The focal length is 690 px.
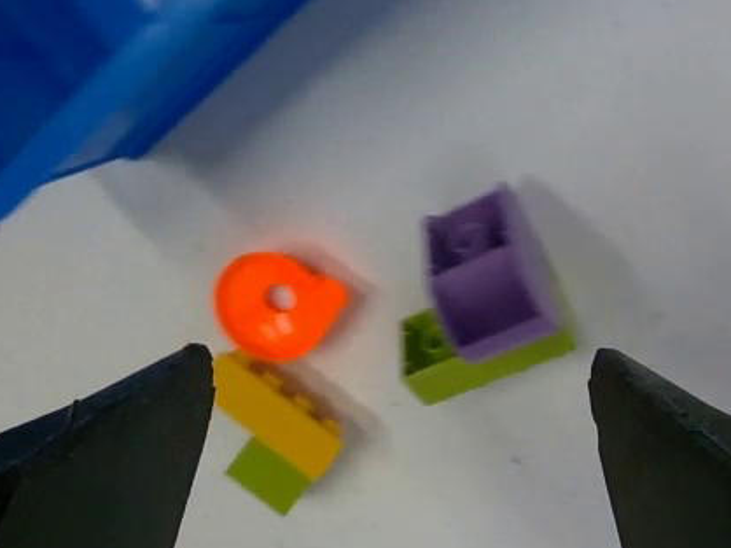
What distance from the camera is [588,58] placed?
0.768 ft

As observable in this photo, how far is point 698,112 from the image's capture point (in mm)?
231

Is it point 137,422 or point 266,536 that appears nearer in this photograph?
point 137,422

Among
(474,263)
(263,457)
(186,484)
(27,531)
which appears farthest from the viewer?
(263,457)

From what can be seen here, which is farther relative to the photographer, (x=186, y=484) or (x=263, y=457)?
(x=263, y=457)

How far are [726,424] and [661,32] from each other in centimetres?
17.4

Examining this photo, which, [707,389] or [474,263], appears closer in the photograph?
[474,263]

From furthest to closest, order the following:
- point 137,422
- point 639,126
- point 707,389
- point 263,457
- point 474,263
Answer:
point 263,457
point 707,389
point 639,126
point 474,263
point 137,422

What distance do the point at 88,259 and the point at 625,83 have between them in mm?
237

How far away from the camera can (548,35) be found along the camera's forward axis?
235 mm

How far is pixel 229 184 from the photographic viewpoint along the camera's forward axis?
0.286 meters

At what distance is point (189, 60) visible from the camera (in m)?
0.228

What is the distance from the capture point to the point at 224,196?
28.8 cm

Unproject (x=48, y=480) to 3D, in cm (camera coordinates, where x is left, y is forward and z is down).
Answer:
(4.0, 8.9, 2.6)

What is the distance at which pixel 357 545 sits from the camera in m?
0.334

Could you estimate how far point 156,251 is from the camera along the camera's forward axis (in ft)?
1.001

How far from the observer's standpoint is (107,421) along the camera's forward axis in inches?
4.14

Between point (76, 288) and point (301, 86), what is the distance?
14.4 centimetres

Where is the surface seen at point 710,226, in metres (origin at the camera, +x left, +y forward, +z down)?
(-0.127, 0.242, -0.017)

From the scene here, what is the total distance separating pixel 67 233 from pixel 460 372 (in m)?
0.186

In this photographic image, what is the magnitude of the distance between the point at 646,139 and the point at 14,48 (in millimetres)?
237

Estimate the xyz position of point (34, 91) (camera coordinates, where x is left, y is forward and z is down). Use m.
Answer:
(0.122, 0.262, -0.067)

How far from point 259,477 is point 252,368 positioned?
4.6 centimetres
